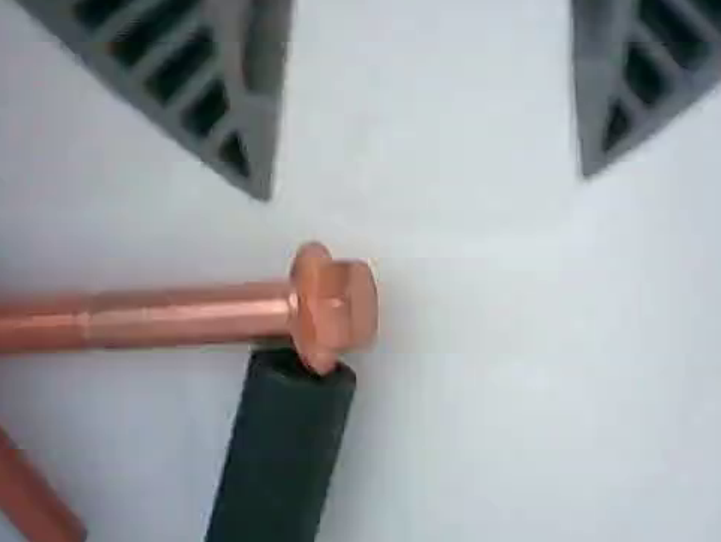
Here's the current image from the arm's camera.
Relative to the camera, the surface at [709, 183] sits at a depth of 245 millimeters.
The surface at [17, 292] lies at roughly 206 millimeters from the camera.
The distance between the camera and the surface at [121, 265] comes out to 212 millimeters.
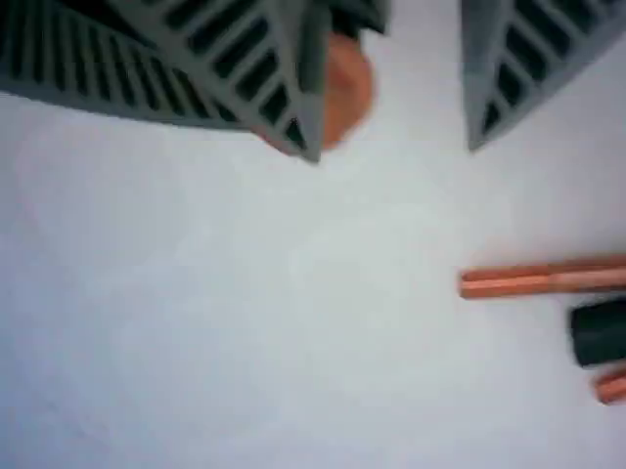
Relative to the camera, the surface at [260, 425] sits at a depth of 234 millimeters.
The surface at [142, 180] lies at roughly 251 millimeters from the camera.
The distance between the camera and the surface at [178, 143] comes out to 261 millimeters.
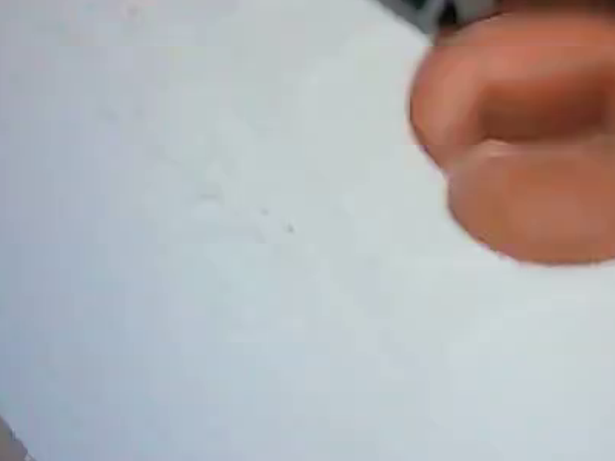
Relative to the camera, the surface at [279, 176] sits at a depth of 283 millimeters.
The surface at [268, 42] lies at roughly 303 millimeters from the camera.
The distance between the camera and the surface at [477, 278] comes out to 294 millimeters.
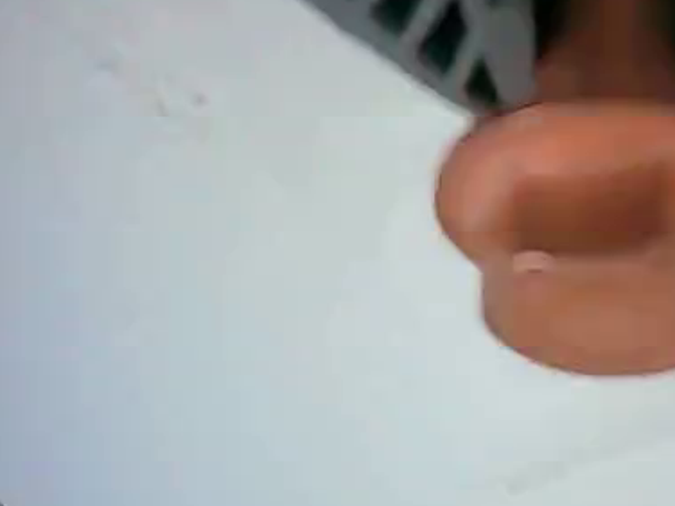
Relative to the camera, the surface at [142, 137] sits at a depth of 311 millimeters.
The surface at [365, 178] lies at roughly 304 millimeters from the camera.
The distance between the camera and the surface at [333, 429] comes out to 291 millimeters.
